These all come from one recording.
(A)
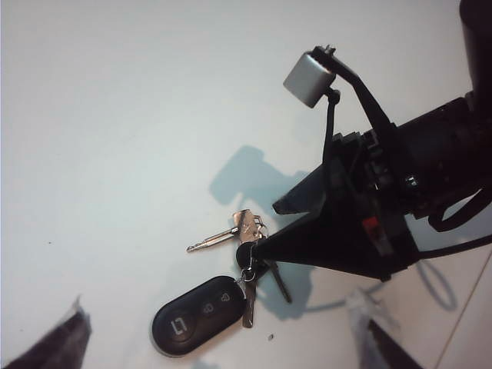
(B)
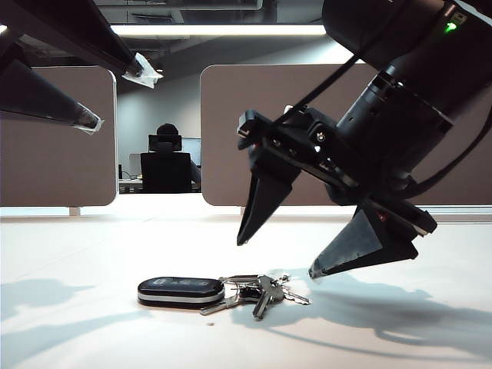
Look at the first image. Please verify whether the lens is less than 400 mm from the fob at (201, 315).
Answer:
Yep.
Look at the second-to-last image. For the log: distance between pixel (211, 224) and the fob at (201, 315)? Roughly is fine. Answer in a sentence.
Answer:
The distance from pixel (211, 224) to the fob at (201, 315) is 79 mm.
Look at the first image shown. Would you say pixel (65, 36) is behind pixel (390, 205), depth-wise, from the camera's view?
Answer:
Yep.
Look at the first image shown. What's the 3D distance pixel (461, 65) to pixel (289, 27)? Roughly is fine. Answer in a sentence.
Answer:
distance from pixel (461, 65) to pixel (289, 27) is roughly 316 mm
